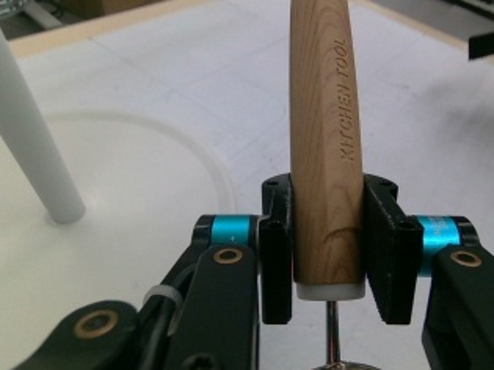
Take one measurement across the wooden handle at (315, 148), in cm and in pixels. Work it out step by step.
Actual size ≈ 1.8 cm
Edges: (292, 150), (360, 147)
Apparent size = √((360 - 292)² + (150 - 147)²) = 68 px
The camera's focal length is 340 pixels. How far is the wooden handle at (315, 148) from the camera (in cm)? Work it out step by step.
Depth = focal length · actual size / apparent size = 340 · 1.8 / 68 = 9.0 cm
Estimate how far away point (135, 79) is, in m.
0.331
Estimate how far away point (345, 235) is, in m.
0.082
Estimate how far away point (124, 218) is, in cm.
21.7
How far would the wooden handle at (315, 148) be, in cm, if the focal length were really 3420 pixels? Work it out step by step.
Depth = focal length · actual size / apparent size = 3420 · 1.8 / 68 = 90.5 cm
